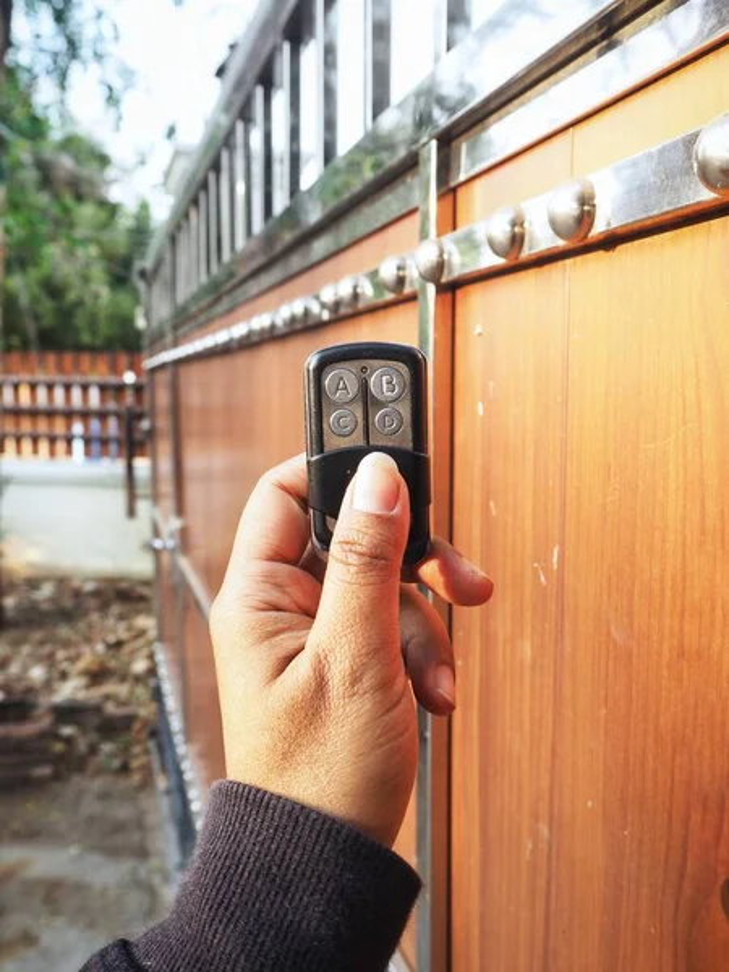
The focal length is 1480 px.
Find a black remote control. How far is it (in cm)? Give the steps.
Location: (366, 425)
Edge pixels: (362, 344), (405, 566)
Size in the image = √((405 − 362)² + (566 − 344)²) = 226 px
Actual size ≈ 6.2 cm
Distance = focal length × actual size / size in the image = 1480 × 6.2 / 226 = 40.6 cm
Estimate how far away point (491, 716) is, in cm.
51.7
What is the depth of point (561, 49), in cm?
42.1
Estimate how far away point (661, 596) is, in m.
0.402
